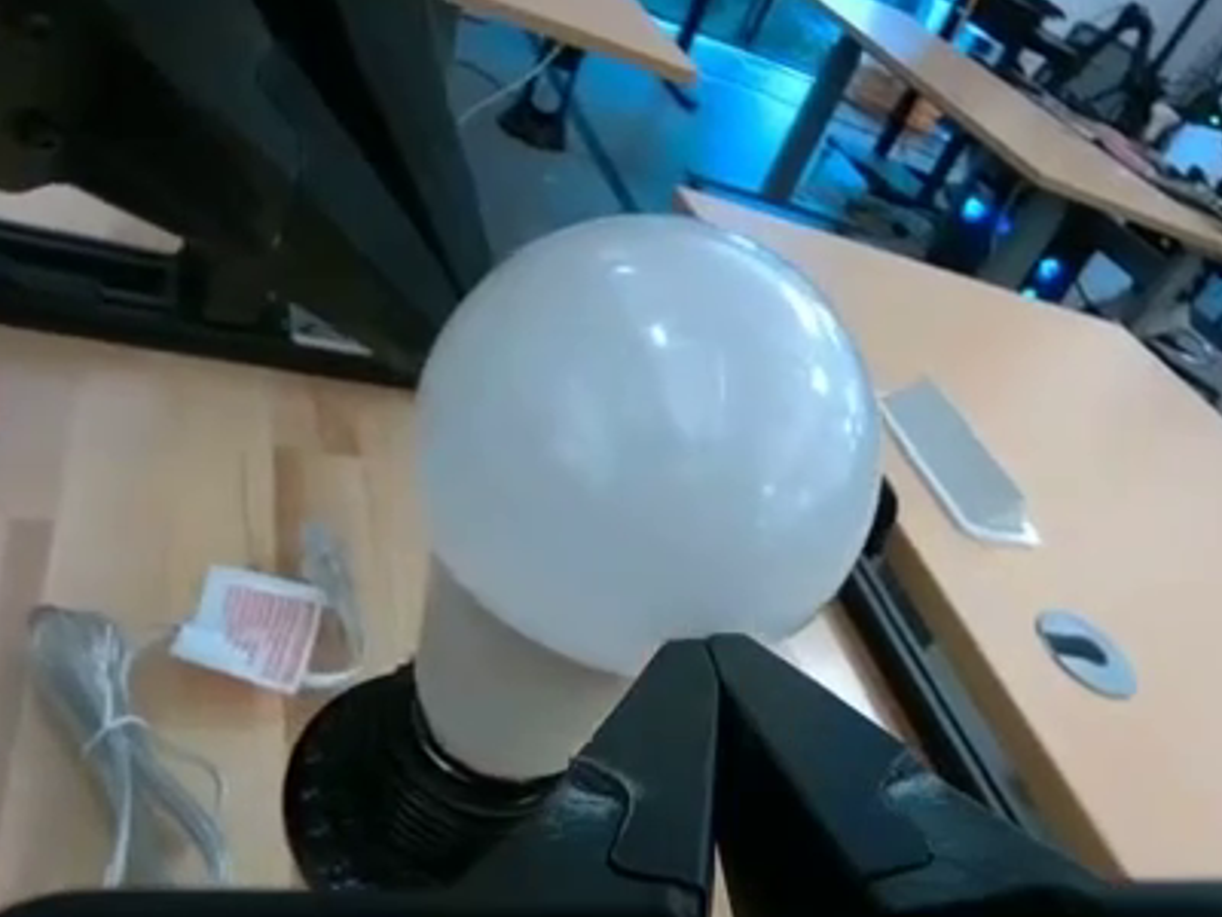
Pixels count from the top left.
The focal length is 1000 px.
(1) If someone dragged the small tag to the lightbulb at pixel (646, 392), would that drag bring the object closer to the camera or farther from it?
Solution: Closer
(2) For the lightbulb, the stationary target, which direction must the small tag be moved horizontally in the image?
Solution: Right
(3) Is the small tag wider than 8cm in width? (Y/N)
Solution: N
